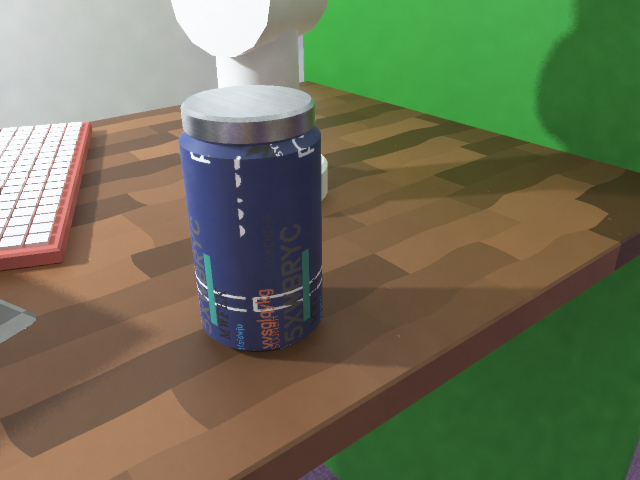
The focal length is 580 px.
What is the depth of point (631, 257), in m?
0.504
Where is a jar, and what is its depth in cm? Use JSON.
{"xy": [254, 213], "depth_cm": 30.6}
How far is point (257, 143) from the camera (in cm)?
29.2
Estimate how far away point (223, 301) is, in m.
0.337
